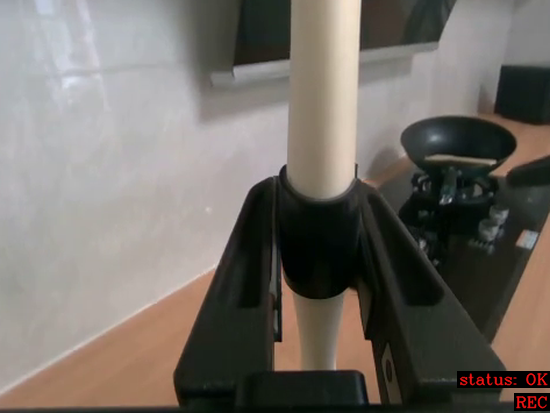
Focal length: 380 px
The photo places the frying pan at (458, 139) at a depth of 105.1 cm.
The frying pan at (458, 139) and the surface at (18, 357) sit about 109.9 cm from each other.
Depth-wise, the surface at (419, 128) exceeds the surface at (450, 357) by 100.5 cm.
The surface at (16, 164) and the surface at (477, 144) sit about 103.0 cm from each other.
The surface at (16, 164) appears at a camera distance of 49.8 cm.
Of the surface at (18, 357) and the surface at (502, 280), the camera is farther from the surface at (502, 280).
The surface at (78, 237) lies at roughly 58.1 cm from the camera.
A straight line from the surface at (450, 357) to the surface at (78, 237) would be 61.3 cm long.
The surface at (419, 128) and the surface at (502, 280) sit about 53.8 cm from each other.
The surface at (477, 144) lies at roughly 101.4 cm from the camera.
